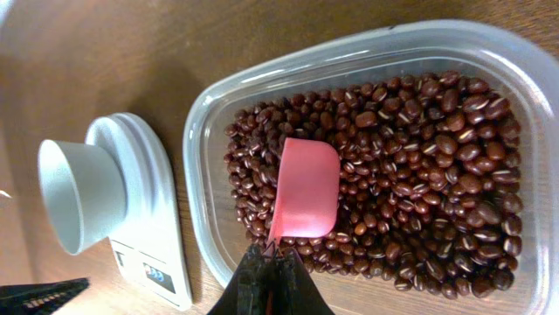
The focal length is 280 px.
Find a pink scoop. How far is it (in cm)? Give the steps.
Pixel: (303, 219)
Opposite edges: (300, 236), (316, 141)
Apparent size = sqrt((316 - 300)**2 + (236 - 141)**2) = 96 px
Actual size ~ 4.1 cm
Depth = focal length * actual size / apparent size = 280 * 4.1 / 96 = 12.0 cm
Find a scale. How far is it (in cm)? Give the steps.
Pixel: (146, 240)
Opposite edges: (118, 114), (163, 299)
Apparent size = sqrt((163 - 118)**2 + (299 - 114)**2) = 190 px
Actual size ~ 21.7 cm
Depth = focal length * actual size / apparent size = 280 * 21.7 / 190 = 32.0 cm
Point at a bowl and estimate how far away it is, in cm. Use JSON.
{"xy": [433, 46], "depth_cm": 8.2}
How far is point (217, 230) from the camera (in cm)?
16.5
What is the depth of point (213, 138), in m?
0.161
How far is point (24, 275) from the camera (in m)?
0.879
